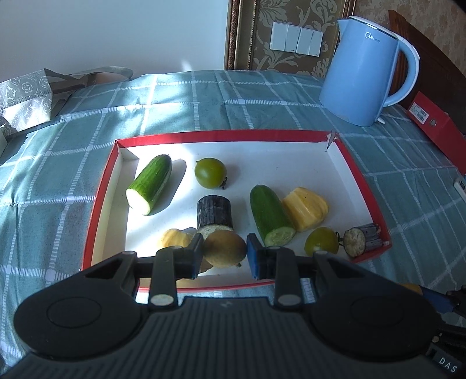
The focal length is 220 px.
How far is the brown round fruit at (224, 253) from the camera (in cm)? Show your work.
Real size ≈ 2.5 cm
Edges: (224, 230), (224, 267)
Apparent size = 267 − 230 = 37 px
Distance from the camera = focal length × real size / apparent size = 220 × 2.5 / 37 = 14.9 cm
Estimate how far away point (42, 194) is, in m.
0.227
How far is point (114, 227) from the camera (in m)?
0.212
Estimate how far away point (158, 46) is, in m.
0.516
